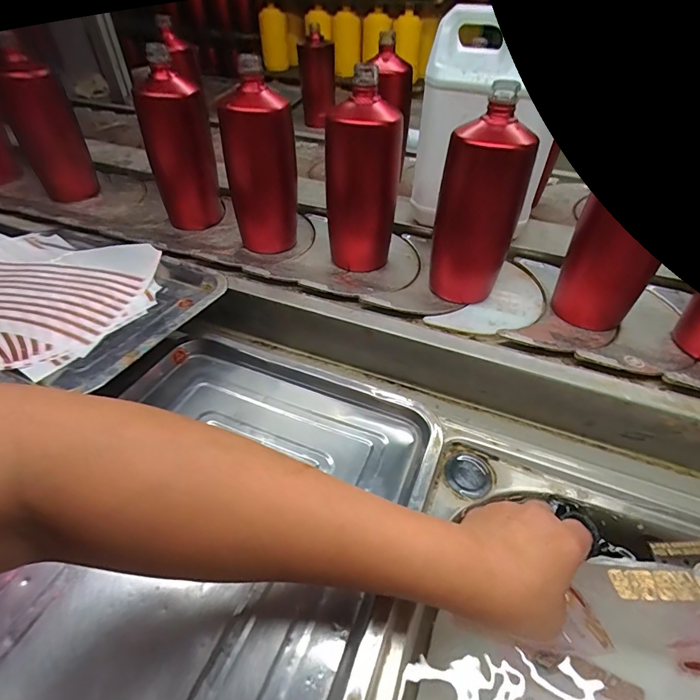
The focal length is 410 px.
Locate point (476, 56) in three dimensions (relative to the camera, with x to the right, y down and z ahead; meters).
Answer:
(0.140, -0.327, 0.455)

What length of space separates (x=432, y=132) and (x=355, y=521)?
48.2cm

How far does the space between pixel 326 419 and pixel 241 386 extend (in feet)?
0.299

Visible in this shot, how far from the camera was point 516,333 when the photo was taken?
426mm

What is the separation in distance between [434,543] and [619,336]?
1.134 feet

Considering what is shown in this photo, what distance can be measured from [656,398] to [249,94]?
1.659 ft

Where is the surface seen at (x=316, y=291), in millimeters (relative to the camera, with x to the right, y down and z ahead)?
(-39, -68, 477)

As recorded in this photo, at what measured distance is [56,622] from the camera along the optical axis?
0.253 m

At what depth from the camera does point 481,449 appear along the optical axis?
1.157ft

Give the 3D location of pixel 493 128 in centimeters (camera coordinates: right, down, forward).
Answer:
(13.2, -20.4, 37.7)

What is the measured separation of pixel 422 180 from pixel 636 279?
0.920 feet

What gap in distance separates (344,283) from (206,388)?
0.198m

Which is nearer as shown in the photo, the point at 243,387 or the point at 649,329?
the point at 243,387

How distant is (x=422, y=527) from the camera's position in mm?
223

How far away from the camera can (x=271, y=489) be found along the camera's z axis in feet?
0.609

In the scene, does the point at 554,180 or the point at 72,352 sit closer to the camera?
the point at 72,352

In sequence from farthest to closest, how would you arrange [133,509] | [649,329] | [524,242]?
[524,242]
[649,329]
[133,509]

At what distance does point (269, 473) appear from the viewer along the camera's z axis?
7.61 inches

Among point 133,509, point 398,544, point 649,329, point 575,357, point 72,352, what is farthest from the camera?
point 649,329

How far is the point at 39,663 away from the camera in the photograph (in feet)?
0.787

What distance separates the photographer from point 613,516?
315 millimetres

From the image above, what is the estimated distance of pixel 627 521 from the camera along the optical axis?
12.30 inches

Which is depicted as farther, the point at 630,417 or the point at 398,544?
the point at 630,417
